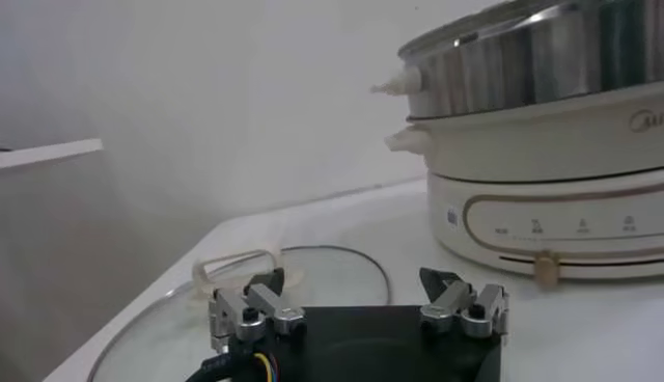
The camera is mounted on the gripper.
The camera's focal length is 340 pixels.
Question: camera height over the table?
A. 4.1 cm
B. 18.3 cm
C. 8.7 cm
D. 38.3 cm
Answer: B

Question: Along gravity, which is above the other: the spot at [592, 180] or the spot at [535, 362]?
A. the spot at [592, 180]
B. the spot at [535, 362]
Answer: A

